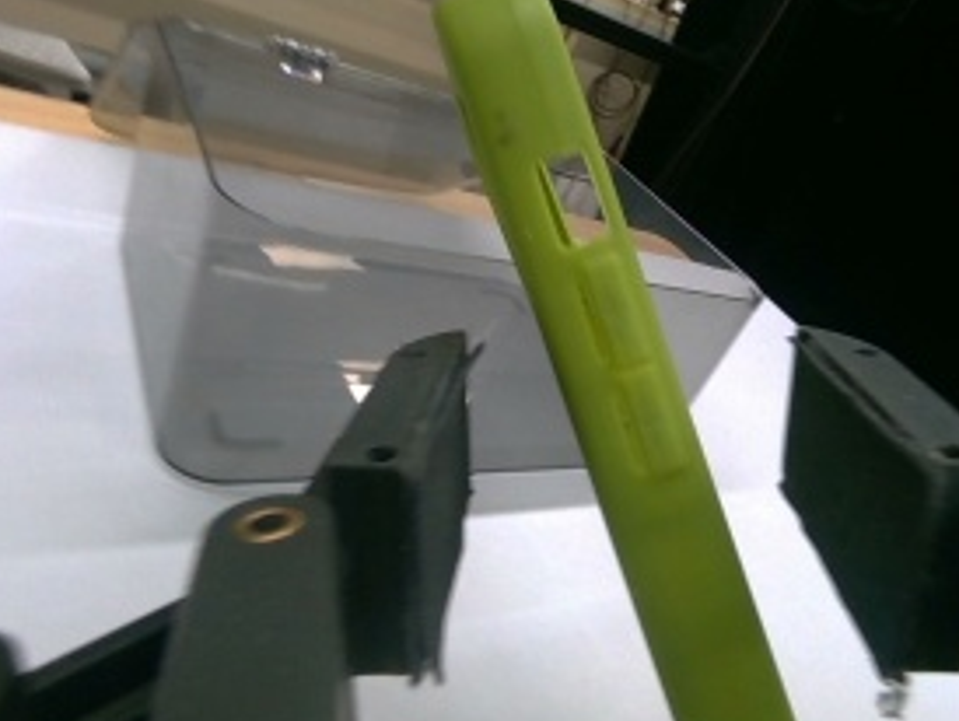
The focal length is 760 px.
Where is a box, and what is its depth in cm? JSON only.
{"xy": [313, 250], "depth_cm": 20.7}
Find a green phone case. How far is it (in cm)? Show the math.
Pixel: (530, 127)
Opposite edges: (565, 393), (671, 356)
Span in the image = sqrt((671 - 565)**2 + (393 - 356)**2) = 112 px
Actual span ~ 1.5 cm
Depth = focal length * actual span / span in the image = 760 * 1.5 / 112 = 10.2 cm
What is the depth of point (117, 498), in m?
0.227
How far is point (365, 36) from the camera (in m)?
1.436
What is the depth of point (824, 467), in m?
0.096
